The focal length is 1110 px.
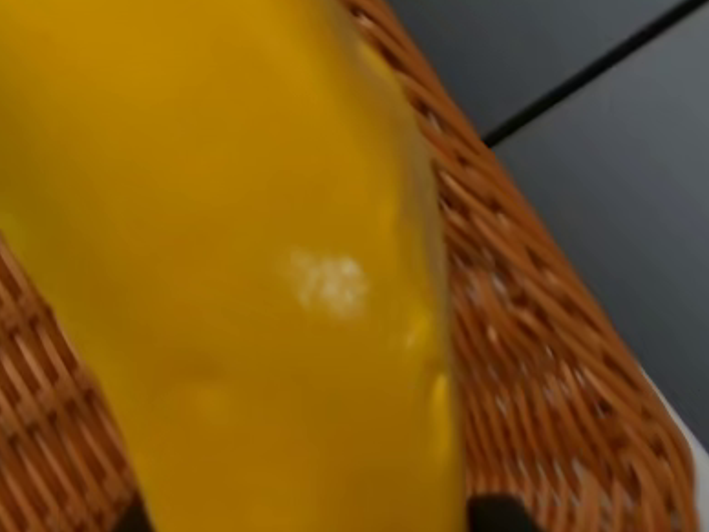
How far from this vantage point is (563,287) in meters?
0.259

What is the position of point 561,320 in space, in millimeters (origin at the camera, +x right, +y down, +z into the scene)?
(47, 13, 259)

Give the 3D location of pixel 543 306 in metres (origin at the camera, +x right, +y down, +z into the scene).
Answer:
(0.044, 0.009, 0.260)

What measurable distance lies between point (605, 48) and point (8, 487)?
0.225 metres

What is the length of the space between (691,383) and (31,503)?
0.692 ft

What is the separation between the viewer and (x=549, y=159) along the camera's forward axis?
352 mm

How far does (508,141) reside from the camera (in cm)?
34.9

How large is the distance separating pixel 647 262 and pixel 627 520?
11.4 cm

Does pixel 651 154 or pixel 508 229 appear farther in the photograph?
pixel 651 154

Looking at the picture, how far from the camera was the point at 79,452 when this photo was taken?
27.2 centimetres

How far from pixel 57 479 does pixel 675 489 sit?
0.481 ft

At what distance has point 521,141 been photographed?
0.350 m

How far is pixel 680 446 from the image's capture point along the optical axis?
0.268 meters

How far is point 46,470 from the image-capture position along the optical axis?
27.0cm

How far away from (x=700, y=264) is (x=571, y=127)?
63mm

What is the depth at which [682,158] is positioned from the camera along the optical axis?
0.369m

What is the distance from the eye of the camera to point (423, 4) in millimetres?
346

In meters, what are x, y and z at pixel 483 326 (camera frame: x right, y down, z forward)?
(0.032, 0.015, 0.279)

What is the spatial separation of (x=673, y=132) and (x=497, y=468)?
0.141m
